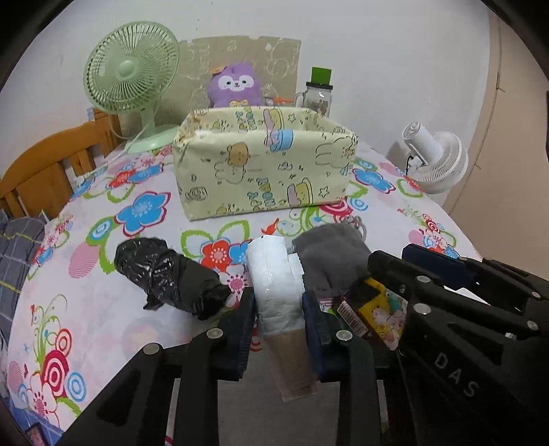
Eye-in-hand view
Find the depth of the point at (415, 279). In centimeters, please. Digits only.
Answer: 8.8
Note to self: check how much farther the point at (423, 185) is from the camera than the point at (346, 236). In centimeters, please. Digits only.
Answer: 44.7
Which is further into the scene, the point at (356, 272) or the point at (416, 292)?
Answer: point at (356, 272)
In this picture, how far from the camera is the point at (430, 288) in centimeters? Digits only.
Answer: 7.1
please estimate depth for the point at (428, 113)
In centimeters, please. Digits only.
Answer: 63.0
